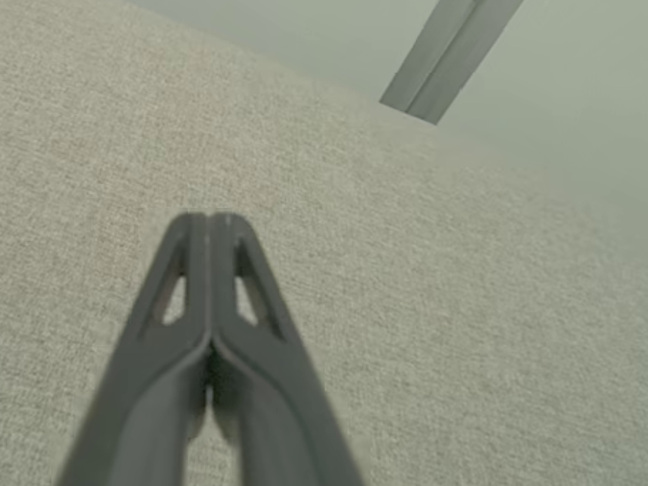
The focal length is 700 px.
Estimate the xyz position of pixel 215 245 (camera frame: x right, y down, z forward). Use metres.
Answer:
(-0.014, 0.000, 0.091)

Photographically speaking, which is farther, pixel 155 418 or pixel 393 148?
pixel 393 148

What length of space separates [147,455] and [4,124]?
240 millimetres

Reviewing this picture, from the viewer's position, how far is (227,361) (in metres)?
0.076

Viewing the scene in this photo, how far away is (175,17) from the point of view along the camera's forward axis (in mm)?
732

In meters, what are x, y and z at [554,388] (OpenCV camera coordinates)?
(0.093, 0.058, 0.308)

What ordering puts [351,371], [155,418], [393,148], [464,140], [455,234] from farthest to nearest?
[464,140], [393,148], [455,234], [351,371], [155,418]

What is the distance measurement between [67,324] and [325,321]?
9.9cm

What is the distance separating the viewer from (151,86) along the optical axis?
0.341 m

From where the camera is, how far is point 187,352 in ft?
0.246

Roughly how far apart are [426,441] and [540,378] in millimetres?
77

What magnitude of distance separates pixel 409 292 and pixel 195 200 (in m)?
0.098

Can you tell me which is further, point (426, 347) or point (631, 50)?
point (631, 50)

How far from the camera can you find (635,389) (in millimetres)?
335

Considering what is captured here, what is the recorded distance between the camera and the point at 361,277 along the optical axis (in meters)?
0.301

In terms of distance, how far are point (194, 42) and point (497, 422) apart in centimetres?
27.8

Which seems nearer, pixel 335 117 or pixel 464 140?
pixel 335 117

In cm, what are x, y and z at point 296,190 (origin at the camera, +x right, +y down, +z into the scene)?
(-1.1, -2.5, 32.7)

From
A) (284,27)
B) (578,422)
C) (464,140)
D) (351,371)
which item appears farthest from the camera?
(284,27)

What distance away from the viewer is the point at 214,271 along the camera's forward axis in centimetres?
8.7

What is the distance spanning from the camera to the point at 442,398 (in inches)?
10.69

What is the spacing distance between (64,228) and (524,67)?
0.658m

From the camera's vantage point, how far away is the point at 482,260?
1.176 ft
